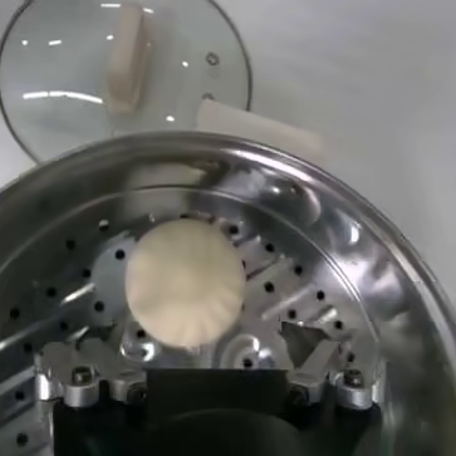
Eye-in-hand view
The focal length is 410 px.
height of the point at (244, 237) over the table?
About 0.146 m
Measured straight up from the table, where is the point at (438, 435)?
About 0.203 m
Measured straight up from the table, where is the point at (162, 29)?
About 0.000 m
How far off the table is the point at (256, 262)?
About 0.146 m
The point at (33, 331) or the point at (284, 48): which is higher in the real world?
The point at (33, 331)
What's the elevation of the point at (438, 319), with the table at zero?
About 0.215 m
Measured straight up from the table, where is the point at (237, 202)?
About 0.149 m
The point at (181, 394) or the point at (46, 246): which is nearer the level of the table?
The point at (46, 246)
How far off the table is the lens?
About 0.418 m
